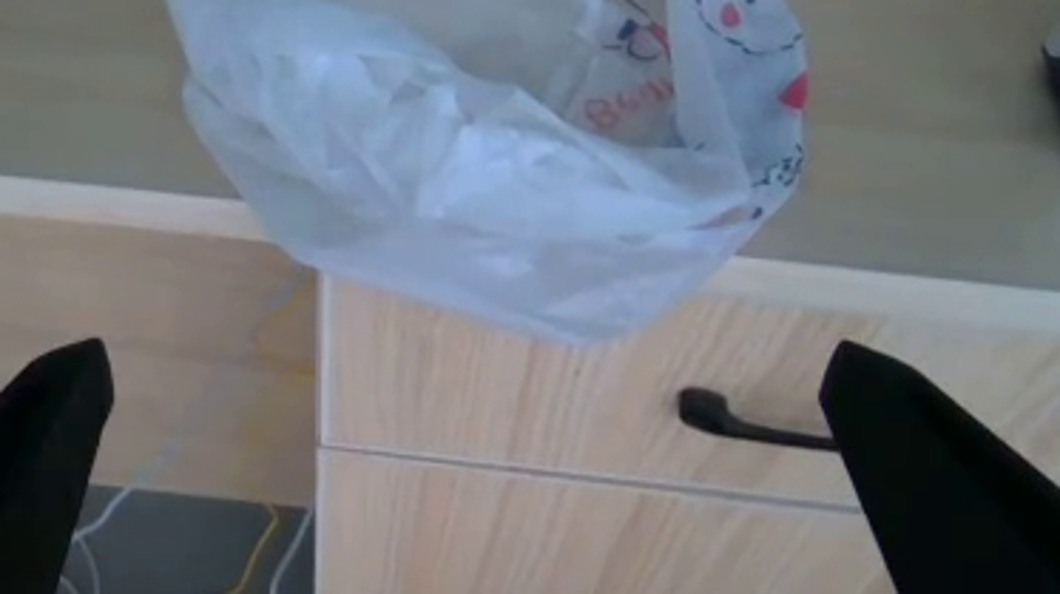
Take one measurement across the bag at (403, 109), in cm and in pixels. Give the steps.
True span ≈ 24.6 cm
Edge pixels: (188, 109), (799, 109)
Span in the image = 799 - 188 = 611 px
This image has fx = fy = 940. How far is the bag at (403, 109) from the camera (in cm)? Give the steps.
Depth = focal length × true span / span in the image = 940 × 24.6 / 611 = 37.8 cm
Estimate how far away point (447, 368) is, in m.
0.42
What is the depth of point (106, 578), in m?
1.27
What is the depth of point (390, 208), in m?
0.29
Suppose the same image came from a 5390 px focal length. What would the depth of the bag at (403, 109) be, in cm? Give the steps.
Depth = focal length × true span / span in the image = 5390 × 24.6 / 611 = 217.0 cm
